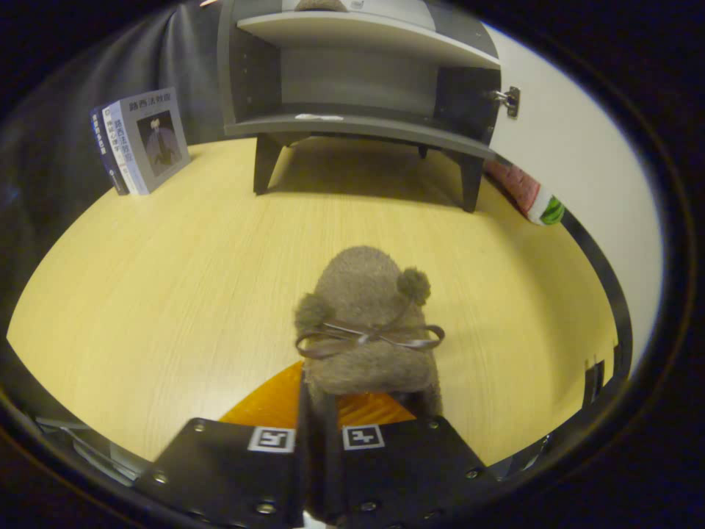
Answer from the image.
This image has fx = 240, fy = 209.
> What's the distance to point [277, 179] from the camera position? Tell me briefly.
Somewhere near 14.2 inches.
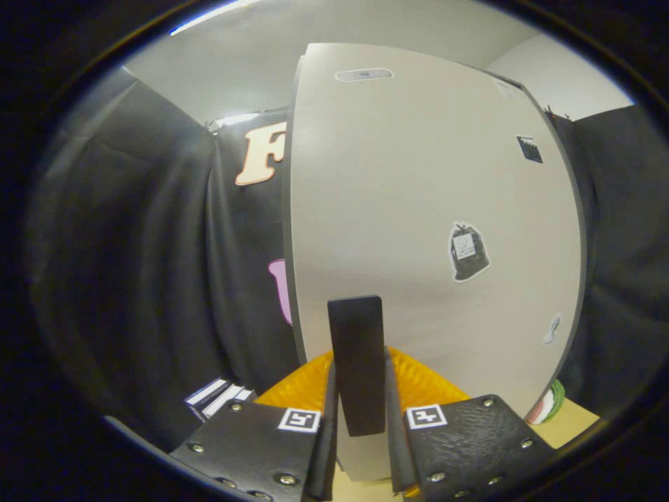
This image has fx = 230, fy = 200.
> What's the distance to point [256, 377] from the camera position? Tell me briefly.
Somewhere near 28.5 inches.
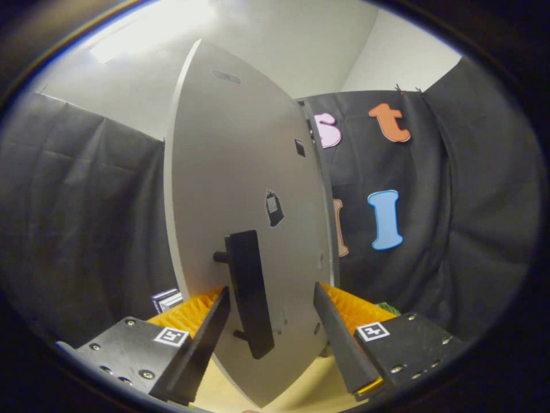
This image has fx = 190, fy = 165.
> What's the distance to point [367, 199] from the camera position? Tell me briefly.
Somewhere near 30.6 inches.
